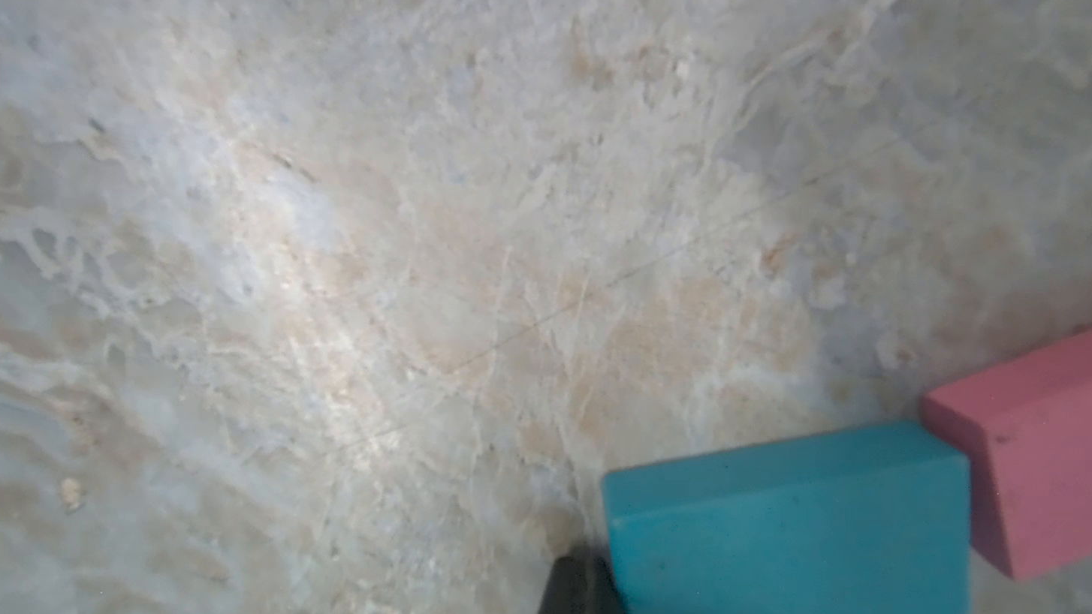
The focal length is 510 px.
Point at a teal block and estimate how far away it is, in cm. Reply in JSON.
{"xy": [794, 546], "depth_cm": 8.3}
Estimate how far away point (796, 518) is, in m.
0.083
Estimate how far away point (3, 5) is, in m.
0.077
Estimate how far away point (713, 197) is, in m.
0.088
